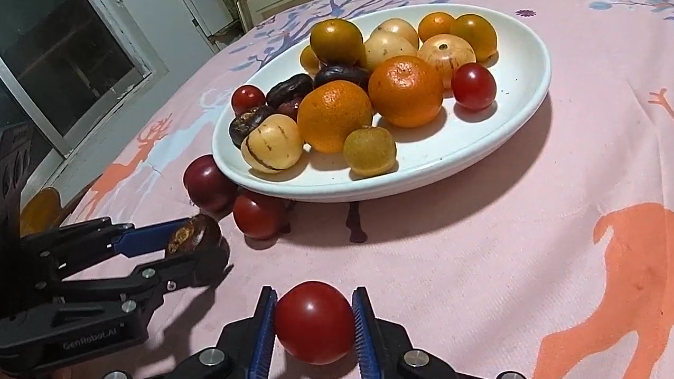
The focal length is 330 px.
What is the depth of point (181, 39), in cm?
130.9
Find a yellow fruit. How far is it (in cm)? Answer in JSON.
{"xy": [338, 108], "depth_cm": 17.3}
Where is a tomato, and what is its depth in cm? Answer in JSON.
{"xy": [314, 320], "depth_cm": 10.6}
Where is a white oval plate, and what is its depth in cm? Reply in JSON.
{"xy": [525, 67], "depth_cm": 16.5}
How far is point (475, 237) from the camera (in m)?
0.132
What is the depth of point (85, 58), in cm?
106.4
